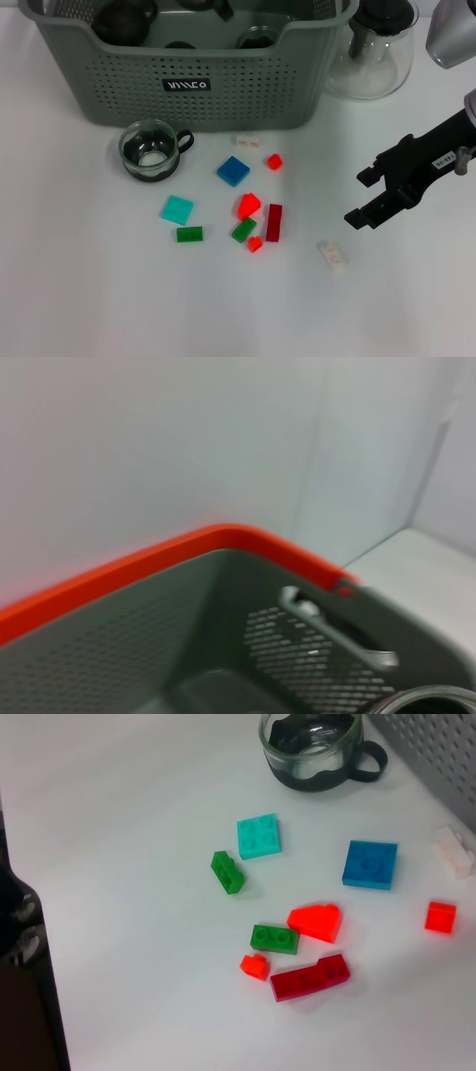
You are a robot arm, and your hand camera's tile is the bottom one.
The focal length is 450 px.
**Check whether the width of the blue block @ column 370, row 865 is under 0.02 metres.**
No.

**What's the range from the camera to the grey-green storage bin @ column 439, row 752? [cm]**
About 28.2 centimetres.

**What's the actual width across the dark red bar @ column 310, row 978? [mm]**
About 17 millimetres.

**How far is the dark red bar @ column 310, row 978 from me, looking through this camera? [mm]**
About 288 millimetres.

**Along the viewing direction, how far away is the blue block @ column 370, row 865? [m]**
About 0.310 metres.

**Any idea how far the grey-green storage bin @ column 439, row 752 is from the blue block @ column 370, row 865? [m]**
About 0.081 metres.

